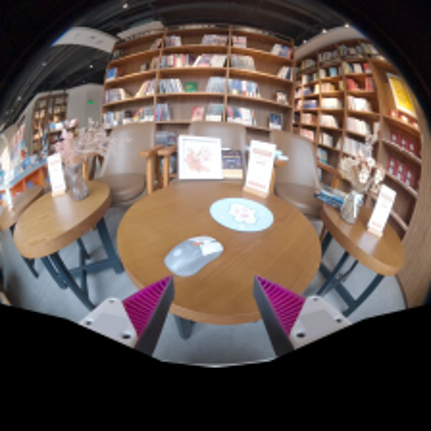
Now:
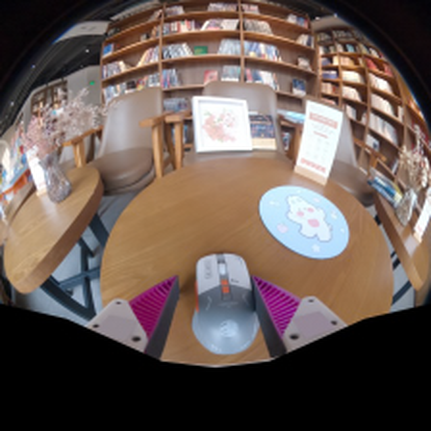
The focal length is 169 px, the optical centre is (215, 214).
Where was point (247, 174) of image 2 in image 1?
[208, 191]
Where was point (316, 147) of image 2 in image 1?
[257, 171]
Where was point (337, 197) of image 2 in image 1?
[273, 204]
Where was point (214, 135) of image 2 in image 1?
[193, 167]
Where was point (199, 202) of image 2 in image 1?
[175, 205]
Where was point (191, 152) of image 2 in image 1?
[175, 179]
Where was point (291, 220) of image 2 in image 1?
[229, 213]
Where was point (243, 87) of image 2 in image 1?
[220, 126]
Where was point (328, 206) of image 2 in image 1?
[260, 208]
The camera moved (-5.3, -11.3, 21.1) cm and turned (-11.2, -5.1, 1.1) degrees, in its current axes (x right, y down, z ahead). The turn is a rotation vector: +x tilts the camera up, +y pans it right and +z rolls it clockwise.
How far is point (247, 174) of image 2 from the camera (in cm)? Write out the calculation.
Same point in image 1: (208, 191)
Lens distortion: small
Corrected for the turn = (208, 191) rotated by (11.2, 5.1, -1.1) degrees = (222, 156)
Shift in x = 222 - 247 = -25 px
Pixels from centre = 222 - 215 = 7 px
Depth = (focal length × move right - pixels from centre × move ahead) / shift = (169 × (-5.3) - 7 × 21.1) / (-25) = (-895.7 - 147.7) / (-25) = -1043.4 / (-25) = 41.7 cm
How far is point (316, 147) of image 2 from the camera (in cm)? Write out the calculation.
Same point in image 1: (257, 171)
Lens distortion: too large to triangulate
Depth by eye ≈ 36.2 cm
